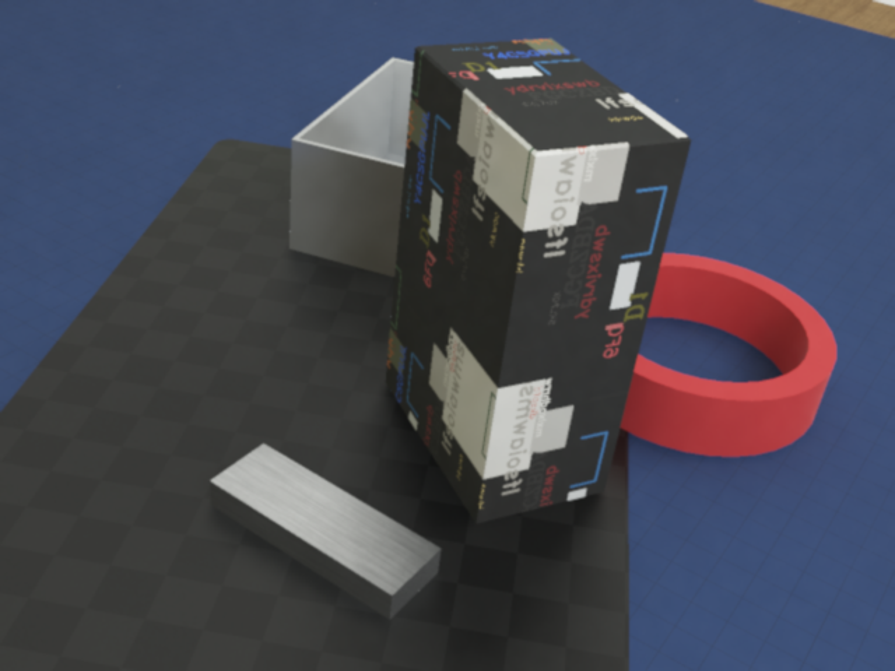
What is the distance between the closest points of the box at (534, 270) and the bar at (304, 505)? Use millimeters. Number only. 23
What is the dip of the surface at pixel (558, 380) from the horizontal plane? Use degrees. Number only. 90
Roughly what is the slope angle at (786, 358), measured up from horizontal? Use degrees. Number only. 90
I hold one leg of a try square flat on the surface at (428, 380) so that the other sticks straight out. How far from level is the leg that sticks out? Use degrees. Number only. 0
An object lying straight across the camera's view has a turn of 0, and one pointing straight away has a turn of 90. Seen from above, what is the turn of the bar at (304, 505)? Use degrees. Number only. 35
